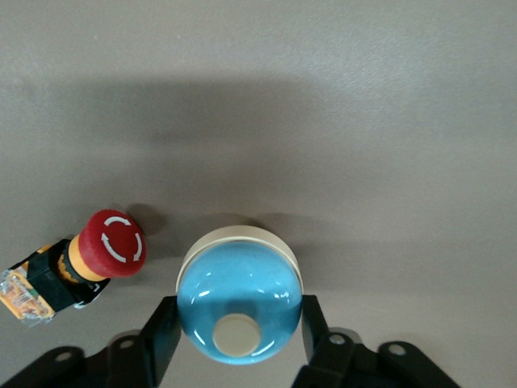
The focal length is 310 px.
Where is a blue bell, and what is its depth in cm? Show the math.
Position in the image: (240, 304)
Edge pixels: (233, 225), (246, 364)
Size in the image = sqrt((246 - 233)**2 + (364 - 225)**2) = 140 px
Actual size ~ 6.1 cm
Distance = focal length * actual size / size in the image = 310 * 6.1 / 140 = 13.5 cm
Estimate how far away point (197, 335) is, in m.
0.13
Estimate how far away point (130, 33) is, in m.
0.15
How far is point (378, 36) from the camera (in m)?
0.15
